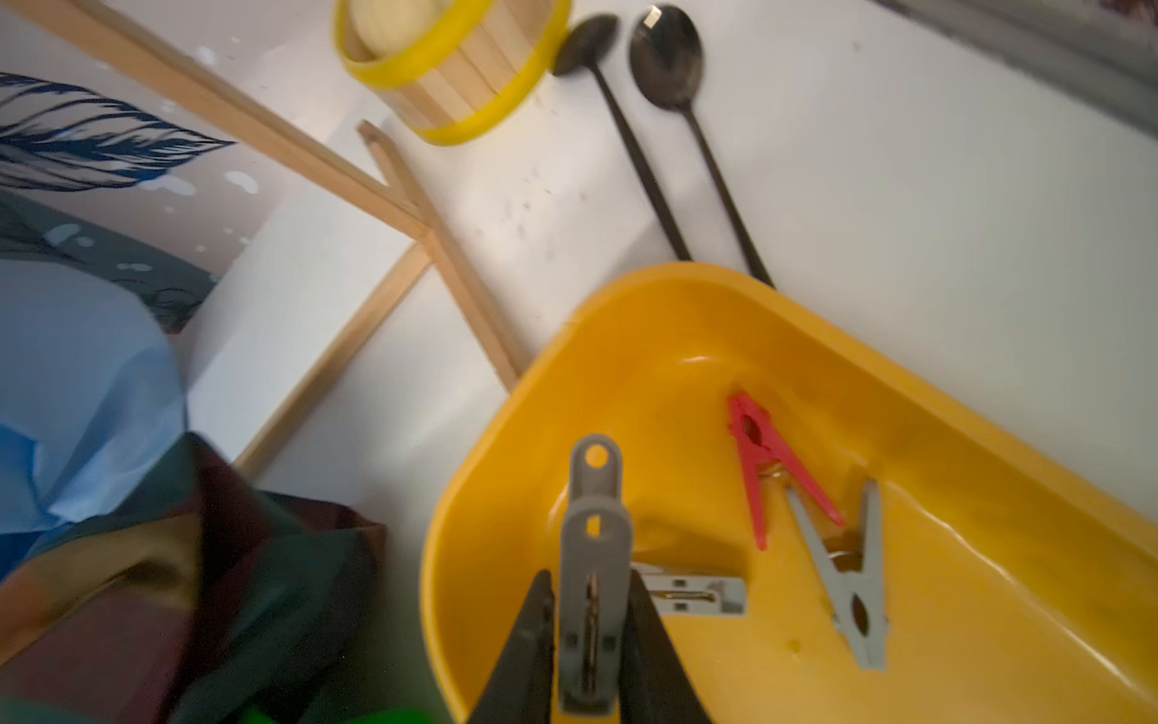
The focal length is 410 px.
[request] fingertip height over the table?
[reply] The drop is 8.9 cm.
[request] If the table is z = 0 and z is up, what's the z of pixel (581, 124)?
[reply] It's 0.0 cm up.
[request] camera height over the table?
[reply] It's 18.4 cm up.
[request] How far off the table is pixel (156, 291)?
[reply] It's 2.5 cm up.
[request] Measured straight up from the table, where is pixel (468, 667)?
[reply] It's 5.2 cm up.
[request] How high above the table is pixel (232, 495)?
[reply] It's 8.3 cm up.
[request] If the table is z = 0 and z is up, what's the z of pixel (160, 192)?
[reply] It's 6.3 cm up.
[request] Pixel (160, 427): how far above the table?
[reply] It's 2.0 cm up.
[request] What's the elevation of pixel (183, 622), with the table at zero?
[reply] It's 10.5 cm up.
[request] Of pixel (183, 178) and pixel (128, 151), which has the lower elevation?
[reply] It's pixel (183, 178).
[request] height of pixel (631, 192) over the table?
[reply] Its height is 0.0 cm.
